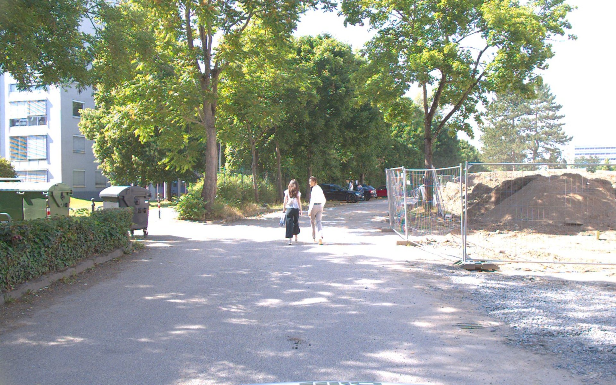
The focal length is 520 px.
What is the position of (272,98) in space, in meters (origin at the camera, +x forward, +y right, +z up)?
(24.79, -1.95, 4.13)

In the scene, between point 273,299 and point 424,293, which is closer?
point 273,299

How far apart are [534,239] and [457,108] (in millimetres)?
11536

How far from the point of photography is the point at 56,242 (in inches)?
318

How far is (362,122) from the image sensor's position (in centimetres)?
3397

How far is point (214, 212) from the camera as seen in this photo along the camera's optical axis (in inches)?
815

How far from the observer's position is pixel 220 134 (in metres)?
23.1

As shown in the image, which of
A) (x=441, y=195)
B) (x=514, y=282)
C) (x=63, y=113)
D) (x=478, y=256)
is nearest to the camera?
(x=514, y=282)

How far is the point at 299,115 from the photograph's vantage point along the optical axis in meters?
25.6

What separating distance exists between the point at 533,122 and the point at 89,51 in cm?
7853

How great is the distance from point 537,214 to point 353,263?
37.6 feet

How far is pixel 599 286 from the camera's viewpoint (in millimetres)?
8485

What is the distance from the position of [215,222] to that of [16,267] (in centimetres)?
1302

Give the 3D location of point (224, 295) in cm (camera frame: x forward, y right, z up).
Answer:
(733, -126, -143)

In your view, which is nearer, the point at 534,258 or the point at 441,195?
the point at 534,258

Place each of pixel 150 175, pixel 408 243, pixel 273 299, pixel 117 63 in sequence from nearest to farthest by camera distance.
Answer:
pixel 273 299 < pixel 117 63 < pixel 408 243 < pixel 150 175

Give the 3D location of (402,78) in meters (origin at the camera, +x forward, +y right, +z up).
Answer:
(20.98, 3.61, 4.29)

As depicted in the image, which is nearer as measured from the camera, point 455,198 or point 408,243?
point 408,243

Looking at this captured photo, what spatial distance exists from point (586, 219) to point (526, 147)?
59063mm

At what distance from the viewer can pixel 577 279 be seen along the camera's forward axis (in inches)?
359

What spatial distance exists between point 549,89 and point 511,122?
22.6ft

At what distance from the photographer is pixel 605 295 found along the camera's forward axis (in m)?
7.76

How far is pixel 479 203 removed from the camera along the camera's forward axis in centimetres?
2360
